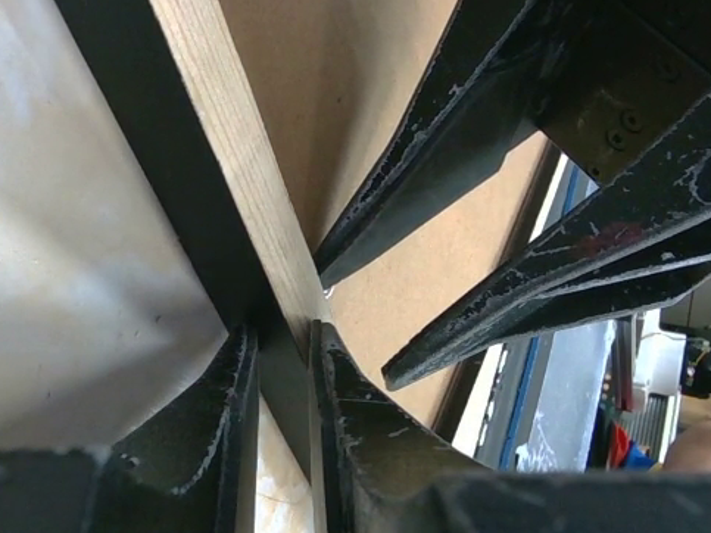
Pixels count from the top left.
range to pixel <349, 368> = 115 mm
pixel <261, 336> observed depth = 147 mm
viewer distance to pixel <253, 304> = 139 mm
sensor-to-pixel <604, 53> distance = 149 mm
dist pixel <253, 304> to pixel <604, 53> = 96 mm
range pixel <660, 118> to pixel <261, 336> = 101 mm
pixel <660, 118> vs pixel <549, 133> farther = pixel <549, 133>
